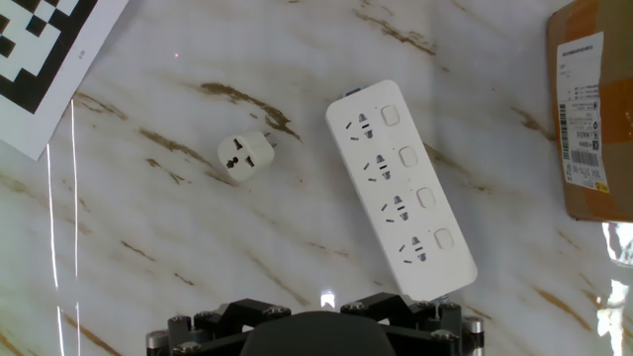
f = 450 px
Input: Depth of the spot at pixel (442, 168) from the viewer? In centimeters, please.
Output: About 44.8 cm
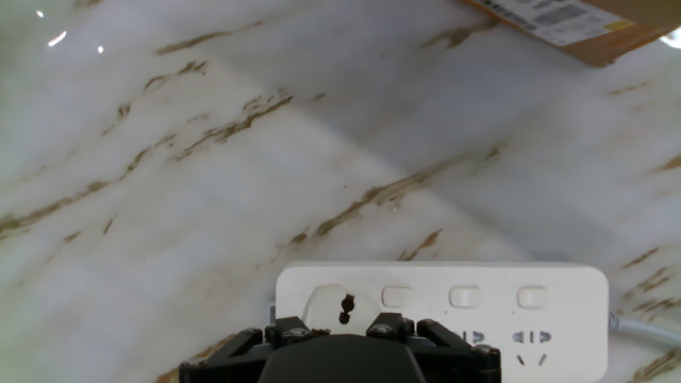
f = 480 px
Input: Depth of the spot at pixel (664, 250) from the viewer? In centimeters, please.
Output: About 33.3 cm
